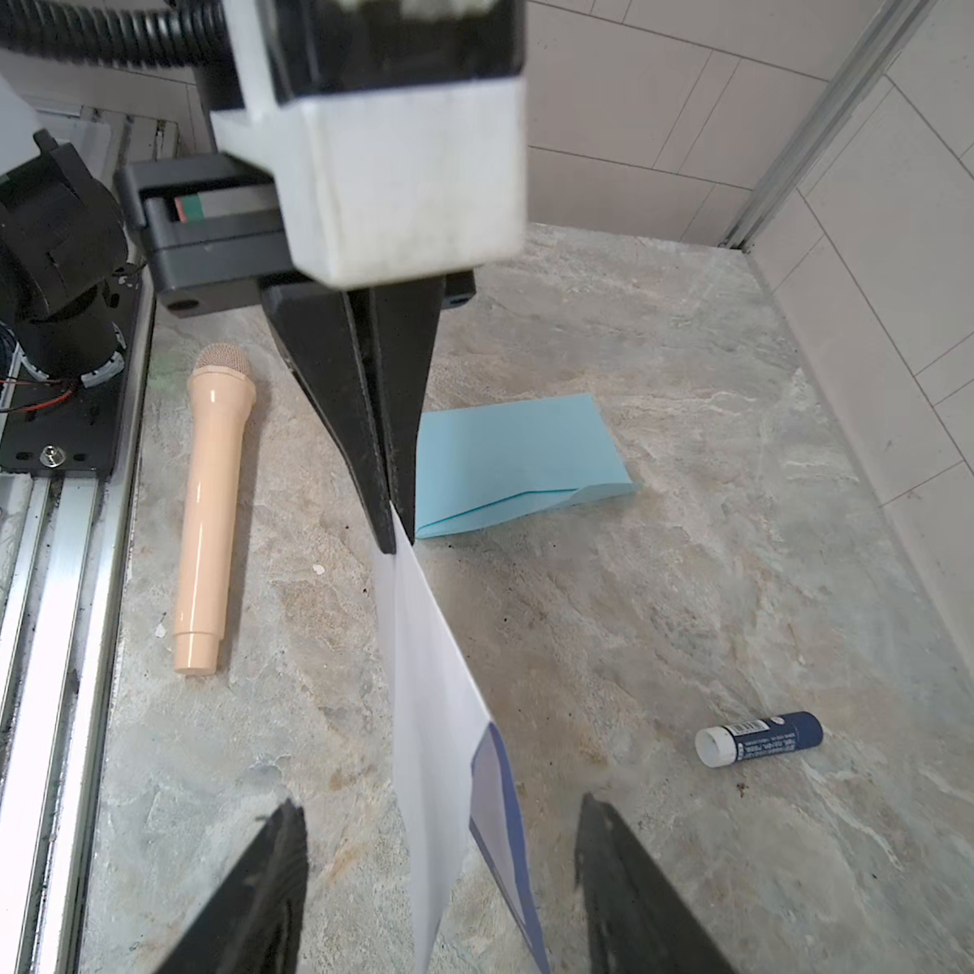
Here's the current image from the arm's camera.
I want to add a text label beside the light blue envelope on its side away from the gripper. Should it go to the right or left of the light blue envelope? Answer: Right.
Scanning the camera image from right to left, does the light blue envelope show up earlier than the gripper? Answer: Yes.
